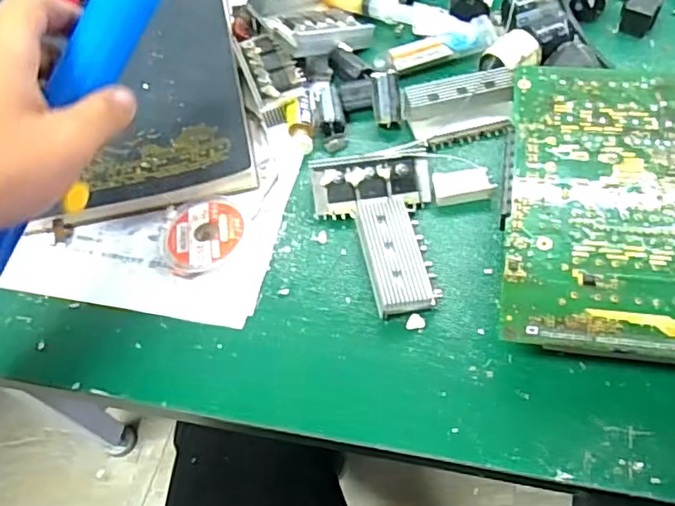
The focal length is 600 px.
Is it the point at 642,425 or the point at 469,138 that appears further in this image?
the point at 469,138

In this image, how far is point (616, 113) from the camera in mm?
341

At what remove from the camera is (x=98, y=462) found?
3.557 ft

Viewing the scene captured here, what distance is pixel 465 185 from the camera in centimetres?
35.8

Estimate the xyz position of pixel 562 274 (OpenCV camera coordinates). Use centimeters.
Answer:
(11.1, 1.1, 28.5)

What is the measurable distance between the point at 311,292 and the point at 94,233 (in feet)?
0.458

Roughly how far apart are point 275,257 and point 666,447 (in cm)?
22.7

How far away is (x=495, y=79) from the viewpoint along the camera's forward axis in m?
0.379

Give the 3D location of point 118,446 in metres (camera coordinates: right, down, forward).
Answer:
(-0.379, 0.338, 1.080)

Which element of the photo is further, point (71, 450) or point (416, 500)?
point (71, 450)

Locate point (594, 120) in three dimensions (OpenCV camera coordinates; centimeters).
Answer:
(15.1, -7.8, 34.2)

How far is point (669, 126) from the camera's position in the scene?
330 mm

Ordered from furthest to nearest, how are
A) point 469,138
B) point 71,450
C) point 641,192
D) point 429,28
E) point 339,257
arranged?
point 71,450 → point 429,28 → point 469,138 → point 339,257 → point 641,192

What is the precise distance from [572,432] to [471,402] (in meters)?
0.050

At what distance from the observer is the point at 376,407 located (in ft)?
0.979

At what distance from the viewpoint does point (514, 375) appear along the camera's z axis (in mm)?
298

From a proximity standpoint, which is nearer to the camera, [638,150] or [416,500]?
[638,150]

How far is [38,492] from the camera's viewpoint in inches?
42.28

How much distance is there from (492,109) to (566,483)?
231 millimetres

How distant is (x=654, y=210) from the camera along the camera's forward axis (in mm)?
298

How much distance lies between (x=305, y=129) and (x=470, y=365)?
0.186 metres

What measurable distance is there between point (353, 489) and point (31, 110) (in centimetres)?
88.4

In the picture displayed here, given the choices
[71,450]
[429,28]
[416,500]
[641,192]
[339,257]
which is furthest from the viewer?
[71,450]
